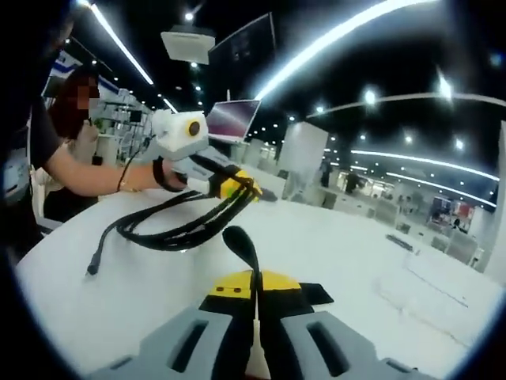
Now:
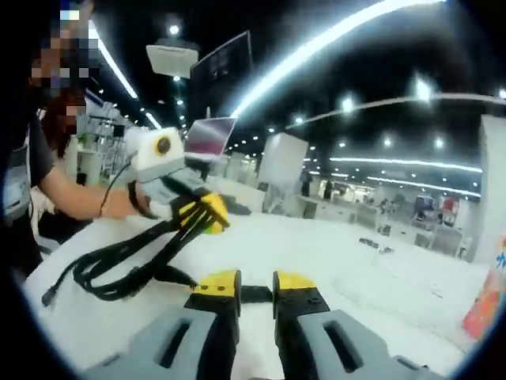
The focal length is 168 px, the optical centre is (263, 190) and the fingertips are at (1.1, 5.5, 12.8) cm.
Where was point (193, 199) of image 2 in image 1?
[228, 176]
